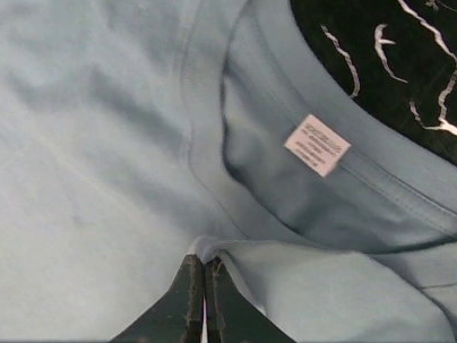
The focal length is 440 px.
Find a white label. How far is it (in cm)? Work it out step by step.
Pixel: (316, 144)
Endpoints: (295, 128), (338, 162)
Apparent span = √((338 - 295)² + (162 - 128)²) = 55 px
Physical span ≈ 2.6 cm
Depth = focal length × physical span / apparent span = 440 × 2.6 / 55 = 20.8 cm
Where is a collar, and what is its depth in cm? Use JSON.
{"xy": [203, 101], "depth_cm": 24.8}
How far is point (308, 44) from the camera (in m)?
0.213
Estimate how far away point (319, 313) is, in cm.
24.3
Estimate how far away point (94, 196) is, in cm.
31.5
